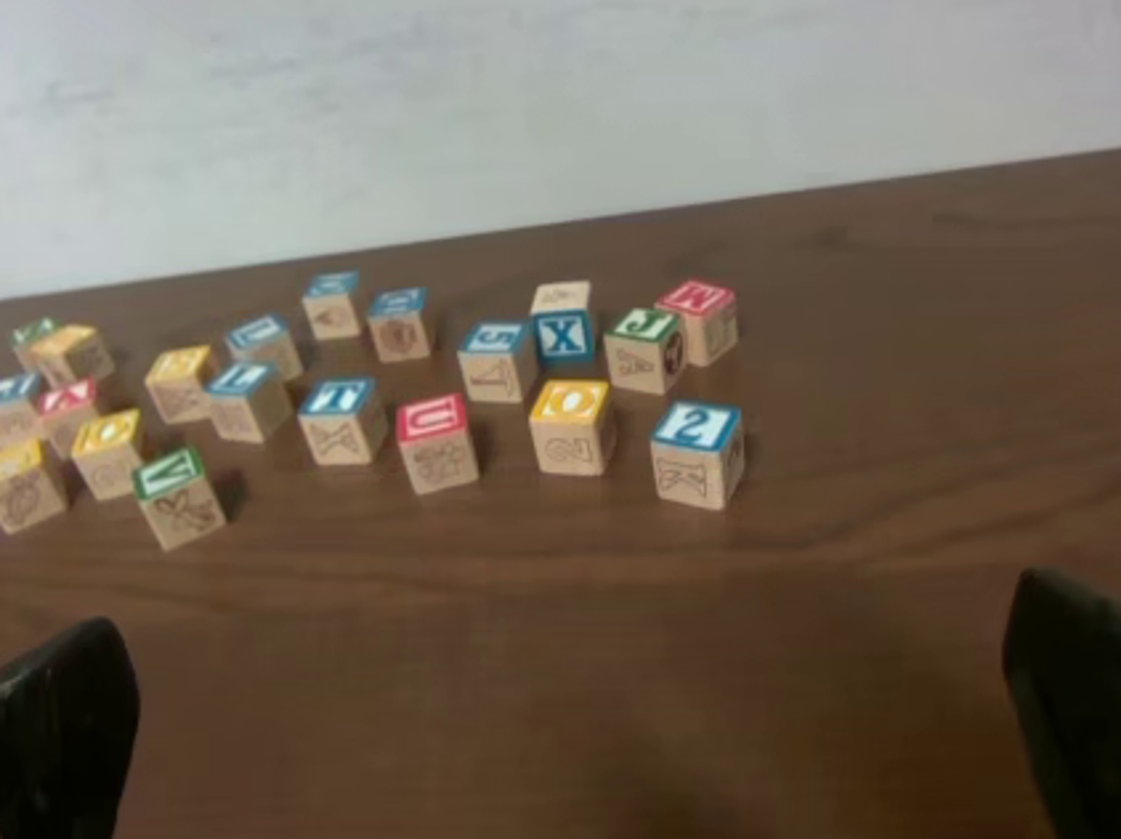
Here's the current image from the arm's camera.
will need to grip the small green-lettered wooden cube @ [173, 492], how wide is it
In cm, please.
2.9 centimeters.
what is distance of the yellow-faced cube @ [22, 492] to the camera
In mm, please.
413 millimeters.
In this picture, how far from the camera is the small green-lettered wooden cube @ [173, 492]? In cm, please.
37.7 centimeters.
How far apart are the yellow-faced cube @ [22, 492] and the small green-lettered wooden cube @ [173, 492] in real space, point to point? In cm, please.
9.6 centimeters.
